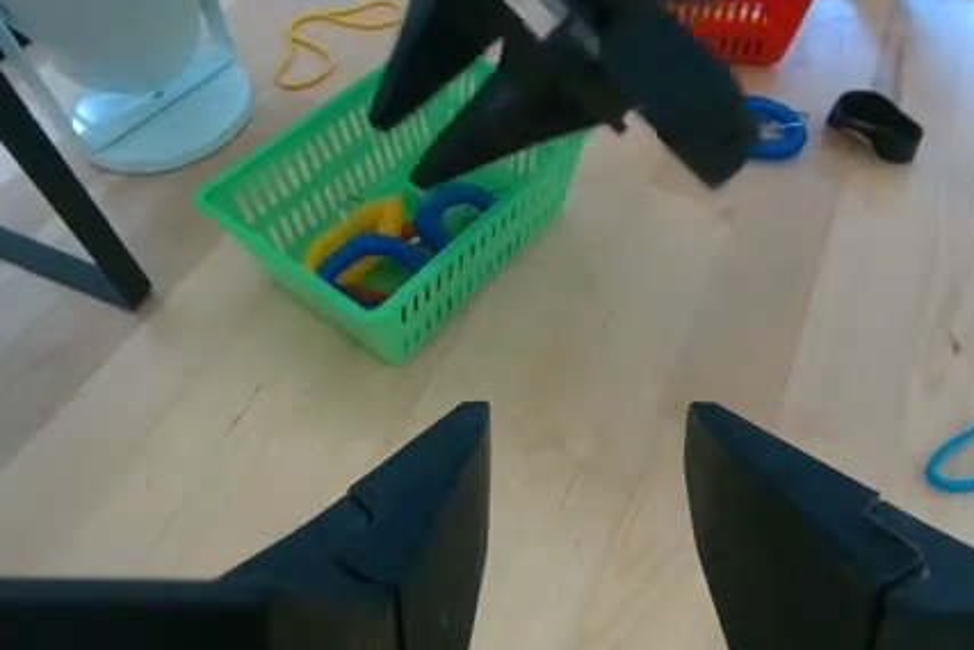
<question>how should the end effector move to reach the red basket at (x=747, y=23), relative to itself
Answer in centimeters.</question>
<answer>Right by 12.4cm, up by 6.5cm, forward by 37.0cm.</answer>
<question>Where does the green basket at (x=331, y=165) sit laterally compared with the fingertips in centimeters?</question>
<answer>Left by 10.3cm.</answer>
<question>Checking: how far is the green basket at (x=331, y=165) from my camera right now in centimeters?</question>
<answer>36.4cm.</answer>
